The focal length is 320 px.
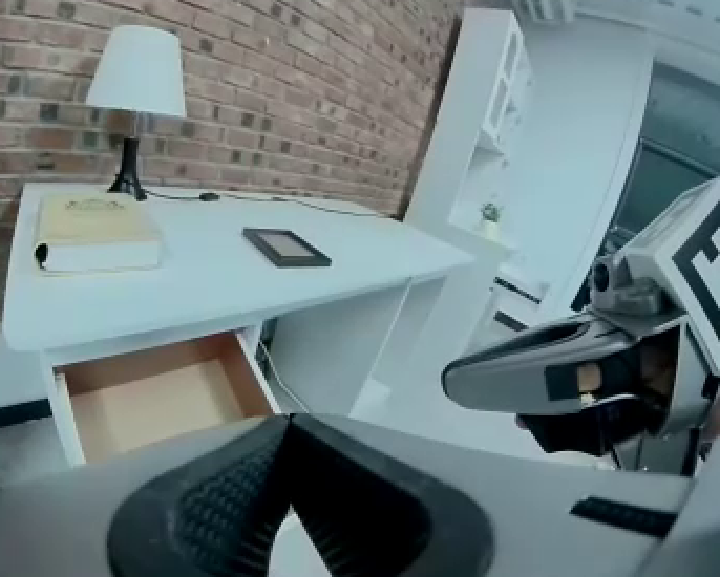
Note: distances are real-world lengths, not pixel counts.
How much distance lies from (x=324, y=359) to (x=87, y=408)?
2.687 ft

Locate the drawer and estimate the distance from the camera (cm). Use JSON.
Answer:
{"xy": [156, 389], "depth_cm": 44.8}

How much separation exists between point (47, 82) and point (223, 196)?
0.537 metres

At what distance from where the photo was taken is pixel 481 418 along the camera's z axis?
153.7cm

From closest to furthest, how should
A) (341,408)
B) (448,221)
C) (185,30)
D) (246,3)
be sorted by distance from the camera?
(185,30) < (246,3) < (341,408) < (448,221)

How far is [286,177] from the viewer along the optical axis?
109.2 cm

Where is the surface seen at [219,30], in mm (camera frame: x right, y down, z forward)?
(-341, -701, 637)

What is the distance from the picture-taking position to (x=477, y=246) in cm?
164.5

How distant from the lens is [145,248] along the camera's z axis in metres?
0.336

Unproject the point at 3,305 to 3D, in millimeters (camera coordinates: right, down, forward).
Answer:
(-892, 64, 490)

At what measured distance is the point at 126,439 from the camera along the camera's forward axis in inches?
14.59

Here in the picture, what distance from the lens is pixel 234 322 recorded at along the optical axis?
0.454 metres

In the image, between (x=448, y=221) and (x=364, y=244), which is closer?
(x=364, y=244)

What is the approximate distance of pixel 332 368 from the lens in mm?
1102

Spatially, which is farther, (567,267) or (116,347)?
(567,267)

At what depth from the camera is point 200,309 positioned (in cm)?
32.3

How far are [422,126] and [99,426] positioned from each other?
1.901 metres

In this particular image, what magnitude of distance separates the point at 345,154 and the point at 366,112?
0.687 ft
